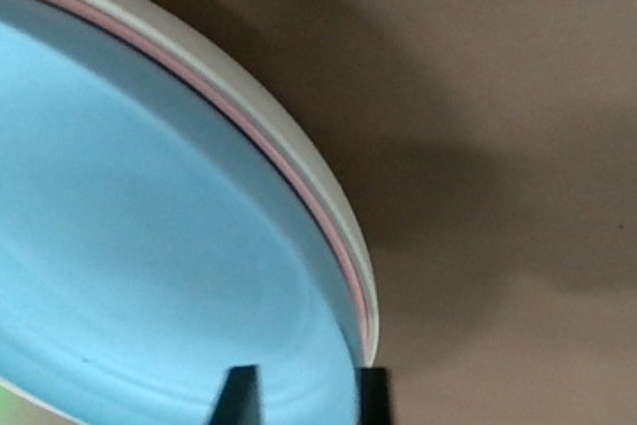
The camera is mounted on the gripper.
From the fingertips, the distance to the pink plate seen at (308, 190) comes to 5.2 centimetres.
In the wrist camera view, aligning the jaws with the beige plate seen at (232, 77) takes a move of 1.6 centimetres left and 7.7 centimetres up.
